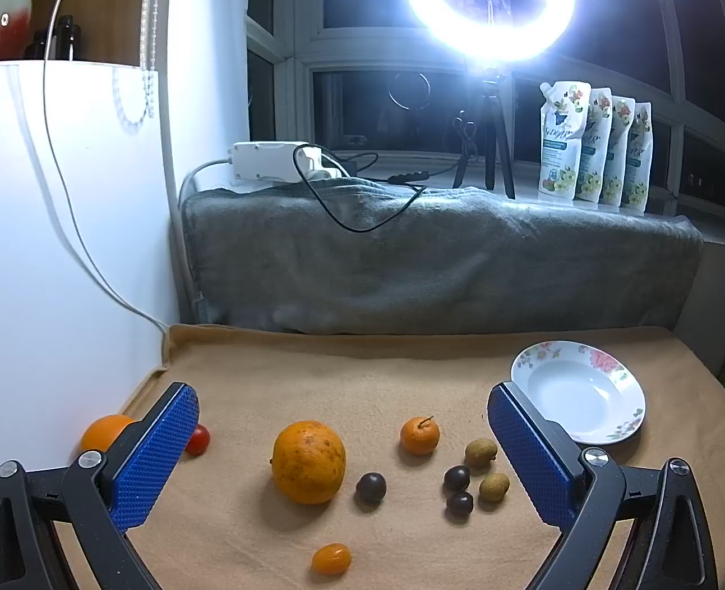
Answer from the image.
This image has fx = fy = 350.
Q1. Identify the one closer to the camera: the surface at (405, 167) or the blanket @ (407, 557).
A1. blanket @ (407, 557)

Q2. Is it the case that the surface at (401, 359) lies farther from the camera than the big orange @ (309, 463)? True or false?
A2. True

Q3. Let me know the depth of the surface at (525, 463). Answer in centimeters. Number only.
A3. 7.9

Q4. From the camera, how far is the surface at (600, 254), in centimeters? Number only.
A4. 39.8

